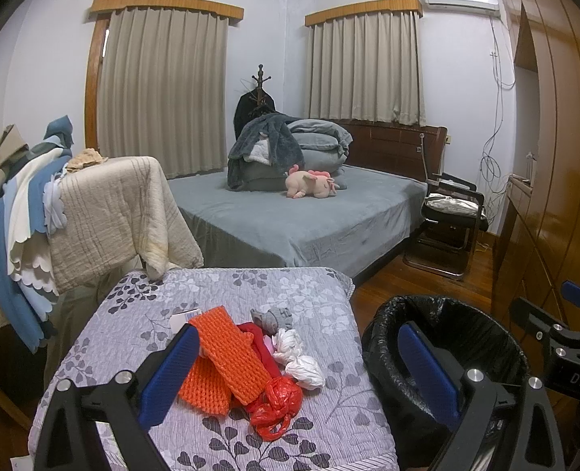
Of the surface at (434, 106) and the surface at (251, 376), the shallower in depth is the surface at (251, 376).
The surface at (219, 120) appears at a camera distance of 259 centimeters.
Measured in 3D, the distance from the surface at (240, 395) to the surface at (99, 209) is 54 centimeters.
